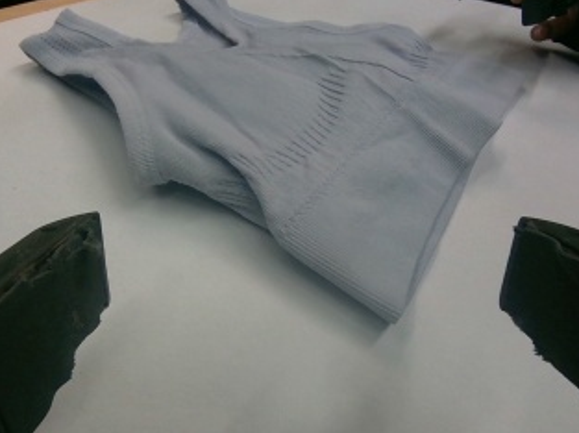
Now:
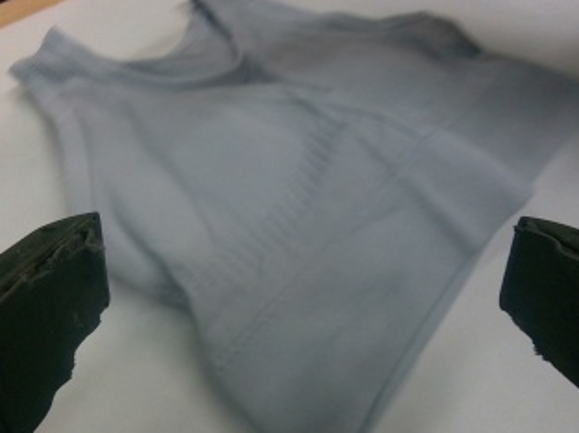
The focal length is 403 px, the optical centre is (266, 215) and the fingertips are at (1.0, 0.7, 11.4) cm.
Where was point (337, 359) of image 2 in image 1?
[381, 231]
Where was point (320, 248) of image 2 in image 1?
[351, 153]
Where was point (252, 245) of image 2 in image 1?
[294, 149]
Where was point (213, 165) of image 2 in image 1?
[247, 96]
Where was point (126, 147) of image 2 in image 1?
[166, 82]
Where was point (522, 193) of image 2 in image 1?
[496, 122]
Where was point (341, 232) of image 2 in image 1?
[364, 143]
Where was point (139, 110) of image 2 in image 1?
[170, 59]
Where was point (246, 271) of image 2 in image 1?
[294, 165]
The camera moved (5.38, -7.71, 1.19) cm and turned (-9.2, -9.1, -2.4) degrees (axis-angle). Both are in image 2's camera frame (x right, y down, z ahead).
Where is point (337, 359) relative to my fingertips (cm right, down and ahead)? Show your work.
In image 1: (381, 231)
Lens distortion: small
Without the rotation = (381, 231) rotated by (9.2, 9.1, 2.4) degrees = (456, 171)
Disparity in y = 171 - 359 = -188 px
Pixels from centre = 171 - 215 = -44 px
Depth = (focal length * move down - pixels from centre * move ahead) / disparity = (403 * (-7.71) - (-44) * 1.19) / (-188) = (-3107.13 - (-52.36)) / (-188) = -3054.77 / (-188) = 16.2 cm
Right of the camera = (x - centre x) * depth / focal length = (337 - 266) * 16.2 / 403 = 2.9 cm
Down from the camera = (y - centre y) * depth / focal length = (359 - 215) * 16.2 / 403 = 5.8 cm
Offset = (right, down, depth) - fingertips = (2.9, 5.8, 16.2) - (1.0, 0.7, 11.4) = (1.9, 5.1, 4.8) cm
Between the fingers? no
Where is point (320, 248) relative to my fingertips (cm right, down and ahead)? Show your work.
In image 1: (351, 153)
Lens distortion: small
Without the rotation = (351, 153) rotated by (9.2, 9.1, 2.4) degrees = (430, 85)
Disparity in y = 85 - 248 = -163 px
Pixels from centre = 85 - 215 = -130 px
Depth = (focal length * move down - pixels from centre * move ahead) / disparity = (403 * (-7.71) - (-130) * 1.19) / (-163) = (-3107.13 - (-154.7)) / (-163) = -2952.43 / (-163) = 18.1 cm
Right of the camera = (x - centre x) * depth / focal length = (320 - 266) * 18.1 / 403 = 2.4 cm
Down from the camera = (y - centre y) * depth / focal length = (248 - 215) * 18.1 / 403 = 1.5 cm
Offset = (right, down, depth) - fingertips = (2.4, 1.5, 18.1) - (1.0, 0.7, 11.4) = (1.4, 0.8, 6.7) cm
Between the fingers? no
